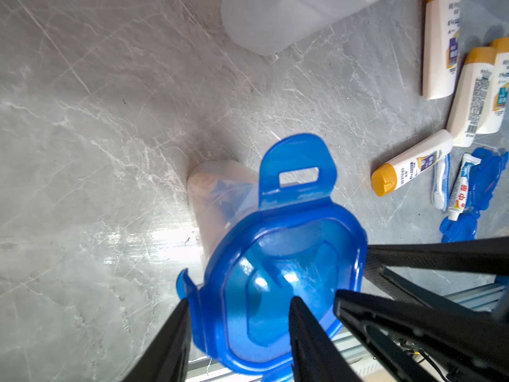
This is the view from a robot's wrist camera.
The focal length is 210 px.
From the wrist camera's point of view, how high or low is the blue lid located at x=294, y=250 relative to the gripper's aim? (Unit: cm) up by 2.7
Is the blue lid located at x=294, y=250 left or right of the gripper, and by how much? (Unit: cm) right by 2.1
The blue lid located at x=294, y=250 — how far ahead of the fingertips along the approach axis? (Unit: cm) 0.5
